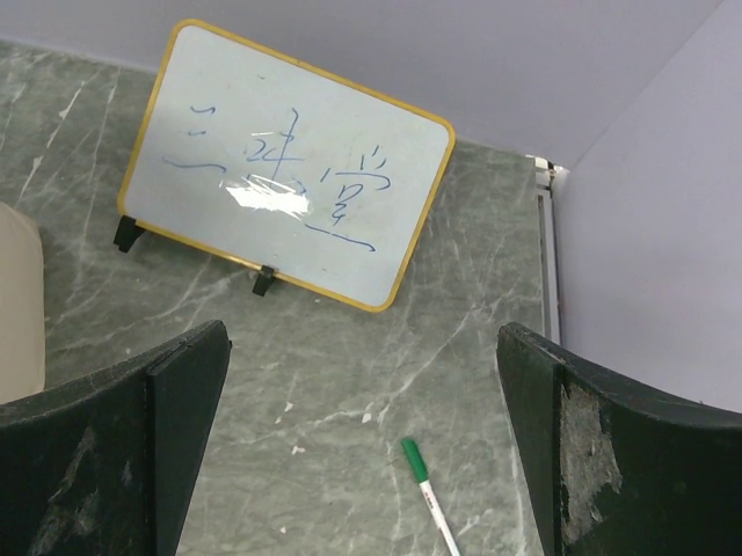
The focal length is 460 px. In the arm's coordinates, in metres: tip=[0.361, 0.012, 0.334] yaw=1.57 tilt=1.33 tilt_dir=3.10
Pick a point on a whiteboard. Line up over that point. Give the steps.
Whiteboard: pixel (271, 162)
Where the gripper would land: (318, 435)
Error right in the image ~ -0.066 m
Error up in the image ~ 0.251 m
Image right, in the arm's axes = (cos(yaw), sin(yaw)) = (cos(1.57), sin(1.57)) = (0.001, 1.000)
Image up, in the arm's axes = (-sin(yaw), cos(yaw)) = (-1.000, 0.001)
Move = error right * image right + error up * image up = -0.066 * (0.001, 1.000) + 0.251 * (-1.000, 0.001) = (-0.251, -0.066) m
Goal = tip + move = (0.361, 0.012) + (-0.251, -0.066) = (0.110, -0.054) m
Distance to move = sqrt((-0.251)**2 + (-0.066)**2) = 0.260 m
Lined up before the move (within 0.02 m)? 0.260 >= 0.02, so no
